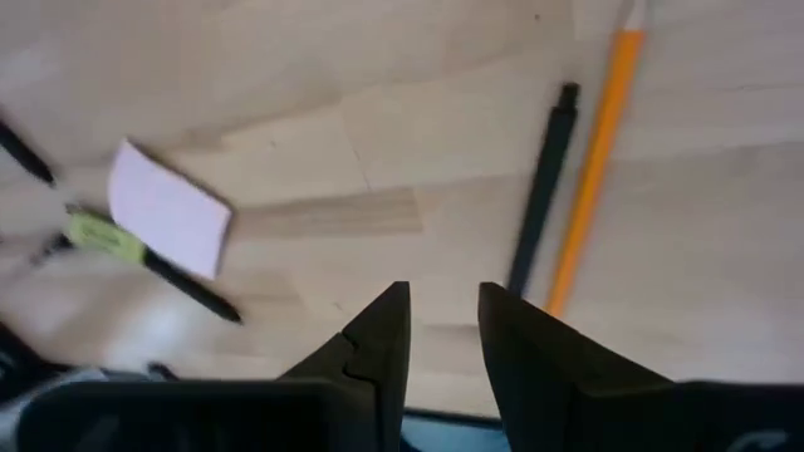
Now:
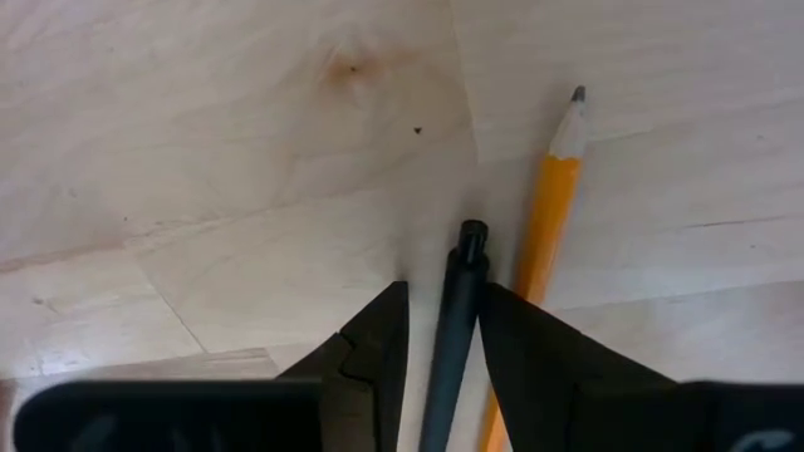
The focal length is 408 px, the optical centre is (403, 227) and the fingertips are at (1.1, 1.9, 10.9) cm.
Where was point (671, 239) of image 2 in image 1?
[708, 97]
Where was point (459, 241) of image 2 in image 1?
[559, 98]
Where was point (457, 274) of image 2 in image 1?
[557, 121]
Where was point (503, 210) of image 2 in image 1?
[590, 73]
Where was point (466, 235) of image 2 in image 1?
[563, 89]
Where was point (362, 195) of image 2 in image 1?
[495, 64]
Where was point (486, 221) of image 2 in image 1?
[578, 81]
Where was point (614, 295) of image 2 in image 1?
[666, 149]
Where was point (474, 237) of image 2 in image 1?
[568, 91]
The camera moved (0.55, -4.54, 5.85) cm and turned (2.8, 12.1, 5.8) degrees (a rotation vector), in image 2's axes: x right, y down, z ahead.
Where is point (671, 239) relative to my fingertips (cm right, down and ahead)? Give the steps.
Match in image 1: (708, 97)
Lens distortion: small
Without the rotation = (708, 97) rotated by (-2.8, -12.1, -5.8) degrees = (576, 110)
Shift in y = 110 - 239 = -129 px
Pixels from centre = 110 - 227 = -117 px
Depth = (focal length × move down - pixels from centre × move ahead) / shift = (408 × (-4.54) - (-117) × 5.85) / (-129) = (-1852.32 - (-684.45)) / (-129) = -1167.87 / (-129) = 9.1 cm
Right of the camera = (x - centre x) × depth / focal length = (671 - 403) × 9.1 / 408 = 6.0 cm
Down from the camera = (y - centre y) × depth / focal length = (239 - 227) × 9.1 / 408 = 0.3 cm
Offset = (right, down, depth) - fingertips = (6.0, 0.3, 9.1) - (1.1, 1.9, 10.9) = (4.9, -1.6, -1.8) cm
Would the fingertips close on that exact spot? no
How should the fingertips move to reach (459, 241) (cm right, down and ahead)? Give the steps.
Match in image 1: (559, 98)
Lens distortion: small
Without the rotation = (559, 98) rotated by (-2.8, -12.1, -5.8) degrees = (453, 116)
Shift in y = 116 - 241 = -125 px
Pixels from centre = 116 - 227 = -111 px
Depth = (focal length × move down - pixels from centre × move ahead) / shift = (408 × (-4.54) - (-111) × 5.85) / (-125) = (-1852.32 - (-649.35)) / (-125) = -1202.97 / (-125) = 9.6 cm
Right of the camera = (x - centre x) × depth / focal length = (459 - 403) × 9.6 / 408 = 1.3 cm
Down from the camera = (y - centre y) × depth / focal length = (241 - 227) × 9.6 / 408 = 0.3 cm
Offset = (right, down, depth) - fingertips = (1.3, 0.3, 9.6) - (1.1, 1.9, 10.9) = (0.2, -1.6, -1.3) cm
Would the fingertips close on that exact spot? no
